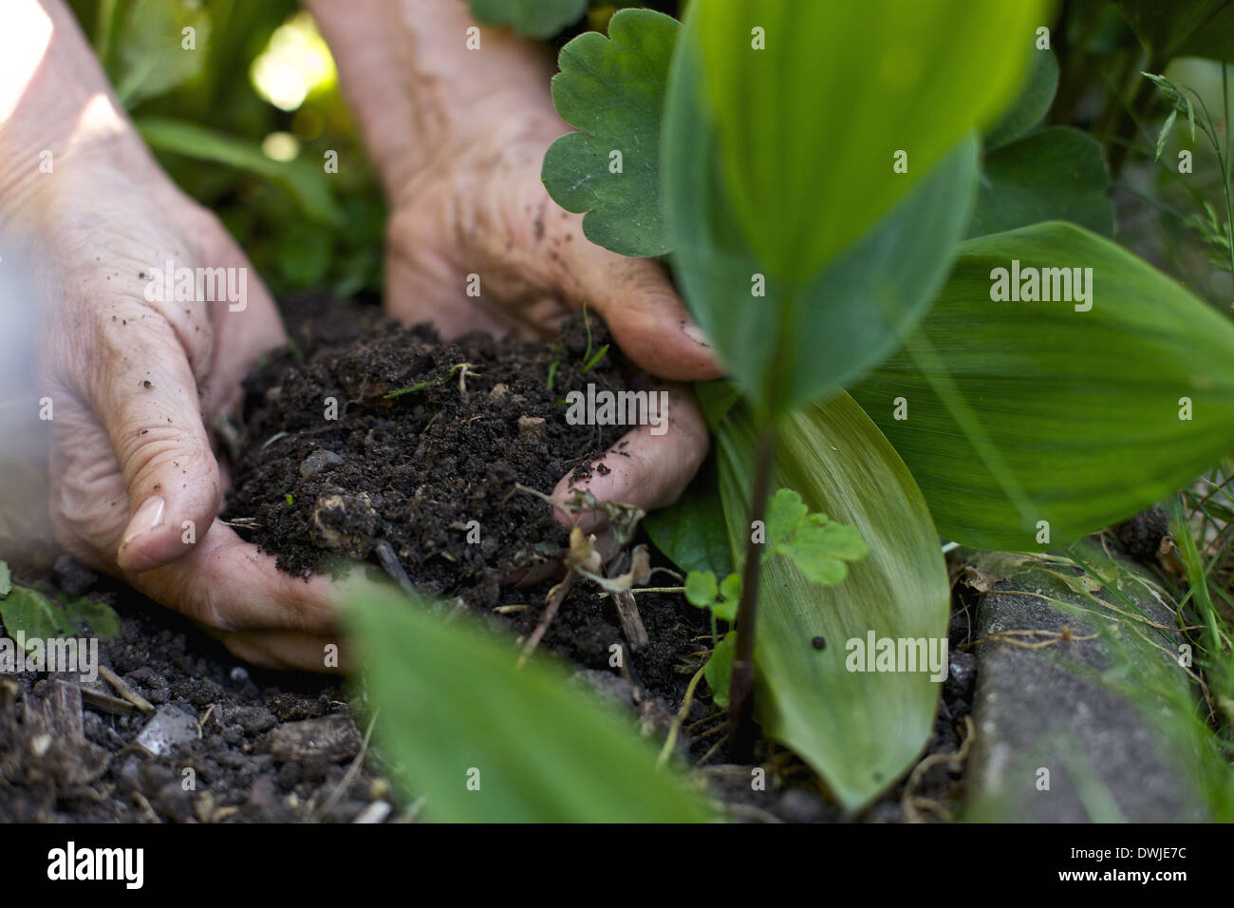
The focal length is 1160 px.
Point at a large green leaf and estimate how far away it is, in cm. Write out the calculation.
Location: (856, 607)
Endpoints: (819, 406), (864, 803)
Size in pixels = √((864 − 819)² + (803 − 406)²) = 400 px
Real size ≈ 12.0 cm
Distance from the camera = focal length × real size ÷ size in pixels = 1160 × 12.0 ÷ 400 = 34.8 cm
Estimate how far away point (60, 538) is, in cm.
43.8
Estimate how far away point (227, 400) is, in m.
0.492
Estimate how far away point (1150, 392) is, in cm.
32.1
